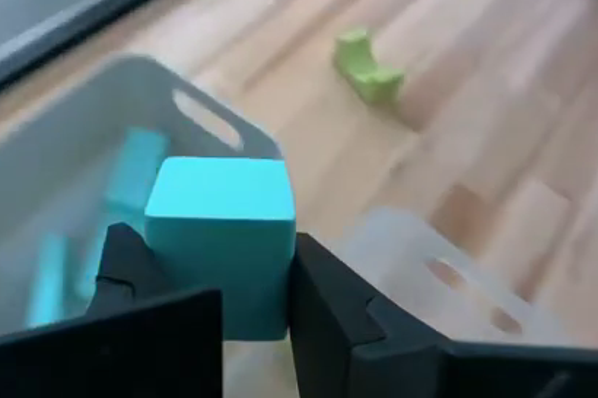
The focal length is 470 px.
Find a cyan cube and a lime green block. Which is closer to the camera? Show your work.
Cyan cube: at (220, 201), depth ≈ 9.5 cm
Lime green block: at (377, 79), depth ≈ 39.5 cm
Compare the depths: 9.5 < 39.5
Closer: cyan cube
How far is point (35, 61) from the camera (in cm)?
39.9
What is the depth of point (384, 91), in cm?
40.2
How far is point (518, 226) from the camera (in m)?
0.359
